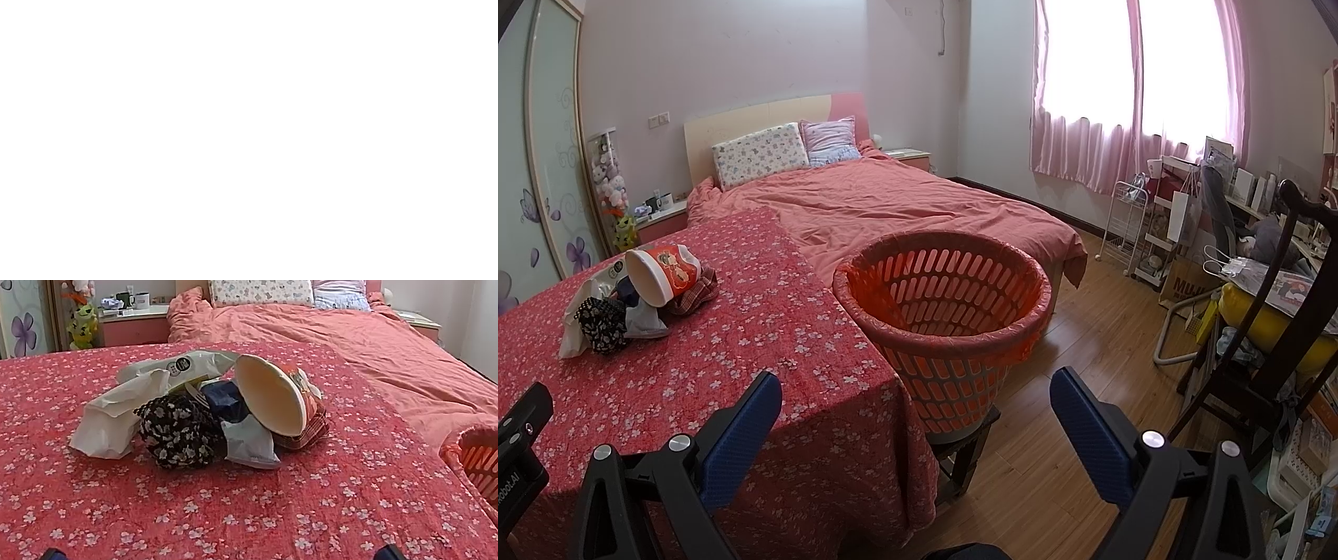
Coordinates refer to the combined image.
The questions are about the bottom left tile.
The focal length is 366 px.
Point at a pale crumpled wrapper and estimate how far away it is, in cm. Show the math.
Position in the image: (252, 442)
Edge pixels: (227, 445), (272, 440)
Apparent span = √((272 − 227)² + (445 − 440)²) = 45 px
Actual span ≈ 4.3 cm
Distance from the camera = focal length × actual span / apparent span = 366 × 4.3 / 45 = 35.0 cm
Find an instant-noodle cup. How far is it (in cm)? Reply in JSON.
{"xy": [276, 401], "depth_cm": 33.0}
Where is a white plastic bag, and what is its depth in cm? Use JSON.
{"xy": [113, 416], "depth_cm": 34.4}
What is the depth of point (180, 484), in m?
0.333
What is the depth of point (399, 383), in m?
1.218
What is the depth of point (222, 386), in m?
0.370
